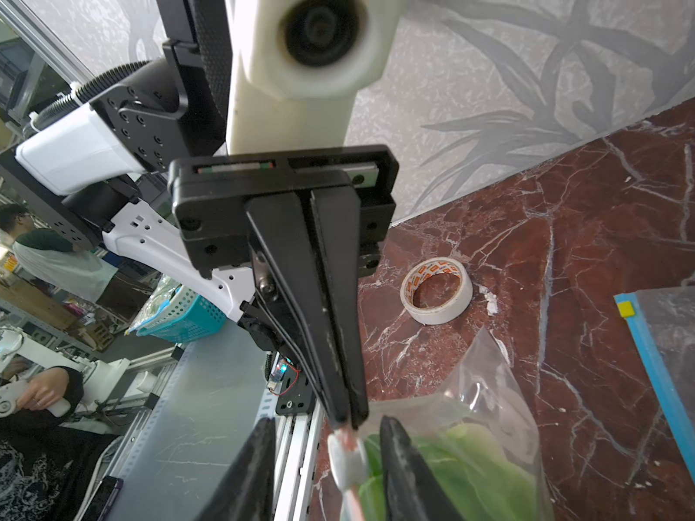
Q: Roughly how far is the surface at (8, 451) from the surface at (414, 82) in the actual scene in inches? Just the number.
A: 47.1
Q: Work out how far the surface at (27, 200) is from the camera's viewpoint. In inches, please. Just the number.
A: 11.3
Q: camera to the surface at (8, 451) distance pls
In inches, please. Just the number.
A: 25.6
Q: Please tell me the depth of the surface at (385, 451) as seen from the camera. In inches, please. Just the number.
A: 3.3
Q: Any idea how far the surface at (535, 93) is from the surface at (302, 342) in inches? Just the number.
A: 22.3
Q: Can you tell how far the surface at (603, 259) is from the camera in inches? Just the number.
A: 13.4
Q: When you look at this picture and think about how far things are from the camera, which would you say is nearer, the surface at (302, 342) or the surface at (535, 93)?
A: surface at (302, 342)
Q: depth of the surface at (414, 82)
In inches, please. Just the number.
A: 19.9
